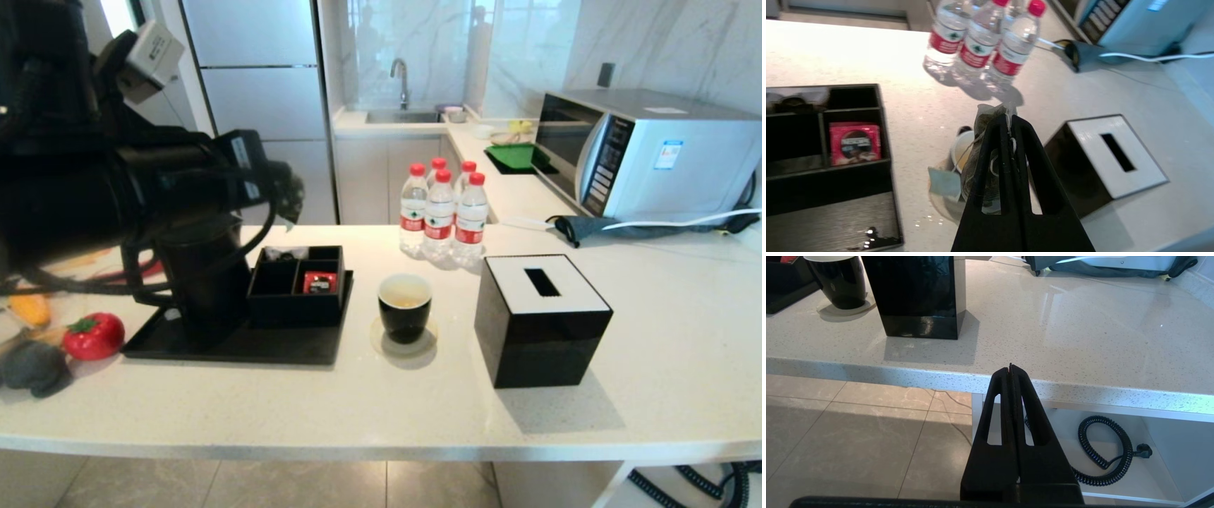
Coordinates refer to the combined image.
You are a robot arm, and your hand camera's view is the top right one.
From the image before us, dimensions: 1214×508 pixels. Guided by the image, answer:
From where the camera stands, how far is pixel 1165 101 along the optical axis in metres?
0.878

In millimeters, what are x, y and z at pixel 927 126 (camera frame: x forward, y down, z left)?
(537, 2, 118)

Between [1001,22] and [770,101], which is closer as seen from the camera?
[770,101]

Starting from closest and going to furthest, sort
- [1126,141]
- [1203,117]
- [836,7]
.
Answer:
[1126,141]
[1203,117]
[836,7]

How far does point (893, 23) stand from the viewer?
80.67 inches

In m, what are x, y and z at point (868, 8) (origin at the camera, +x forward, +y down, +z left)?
(2.056, -0.825, 0.856)

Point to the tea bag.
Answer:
[980, 125]

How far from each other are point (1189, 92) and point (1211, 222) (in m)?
0.454

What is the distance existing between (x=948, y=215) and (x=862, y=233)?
4.98 inches

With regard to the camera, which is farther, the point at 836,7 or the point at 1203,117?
the point at 836,7

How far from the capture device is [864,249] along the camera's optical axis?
38.0cm

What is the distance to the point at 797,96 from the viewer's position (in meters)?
0.385

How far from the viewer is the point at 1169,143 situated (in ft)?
2.517

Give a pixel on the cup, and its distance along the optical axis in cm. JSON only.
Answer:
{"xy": [960, 148], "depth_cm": 43.5}

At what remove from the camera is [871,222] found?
1.316 ft

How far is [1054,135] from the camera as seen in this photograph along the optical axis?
46.3 centimetres

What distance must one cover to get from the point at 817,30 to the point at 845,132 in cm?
29.9

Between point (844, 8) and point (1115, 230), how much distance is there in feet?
7.205

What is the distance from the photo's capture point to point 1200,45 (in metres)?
0.906
